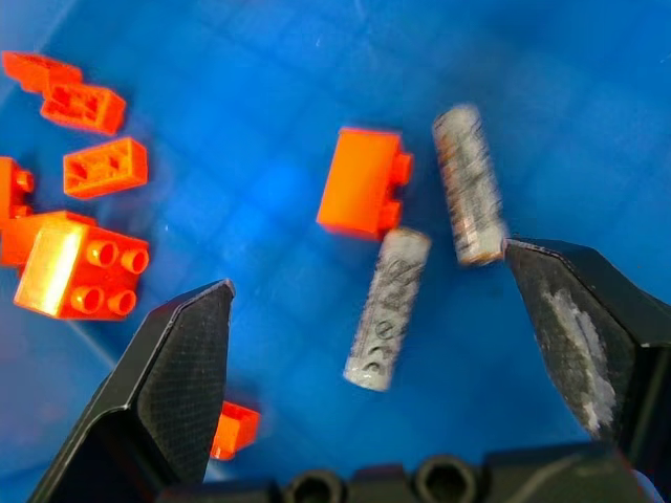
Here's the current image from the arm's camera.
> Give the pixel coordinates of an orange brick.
(361,195)
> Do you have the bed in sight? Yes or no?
No.
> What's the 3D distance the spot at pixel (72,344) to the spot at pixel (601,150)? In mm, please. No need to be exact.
206
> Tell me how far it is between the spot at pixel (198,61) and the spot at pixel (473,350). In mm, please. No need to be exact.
159
